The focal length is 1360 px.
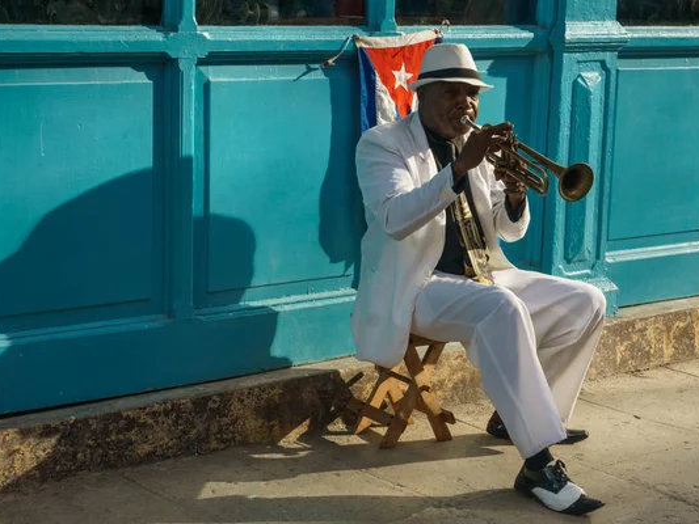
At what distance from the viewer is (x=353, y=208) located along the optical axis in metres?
5.80

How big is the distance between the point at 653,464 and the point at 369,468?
1145 mm

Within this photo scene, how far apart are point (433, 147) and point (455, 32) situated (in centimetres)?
85

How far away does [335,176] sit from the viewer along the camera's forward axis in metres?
5.71

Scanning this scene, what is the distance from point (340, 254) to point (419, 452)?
3.09 ft

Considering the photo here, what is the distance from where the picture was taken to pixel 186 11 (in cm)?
512

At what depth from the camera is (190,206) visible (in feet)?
17.2

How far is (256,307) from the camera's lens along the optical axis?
5.53 m

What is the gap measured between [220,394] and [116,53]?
1.36 meters

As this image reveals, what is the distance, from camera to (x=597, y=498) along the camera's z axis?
4993mm

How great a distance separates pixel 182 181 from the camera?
521cm

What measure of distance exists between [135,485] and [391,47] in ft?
7.02

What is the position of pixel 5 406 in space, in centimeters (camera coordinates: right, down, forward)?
(-123, 52, 486)

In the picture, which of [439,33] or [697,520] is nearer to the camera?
[697,520]

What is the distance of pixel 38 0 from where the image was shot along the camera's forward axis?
190 inches

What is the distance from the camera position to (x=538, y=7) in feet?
20.9

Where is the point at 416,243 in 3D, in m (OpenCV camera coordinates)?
(0.26, -0.07, 5.22)

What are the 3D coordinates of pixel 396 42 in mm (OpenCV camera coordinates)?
(201, -935, 5771)

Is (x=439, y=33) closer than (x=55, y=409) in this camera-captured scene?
No

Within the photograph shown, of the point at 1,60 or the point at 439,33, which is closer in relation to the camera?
the point at 1,60

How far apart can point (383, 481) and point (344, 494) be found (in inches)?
8.3
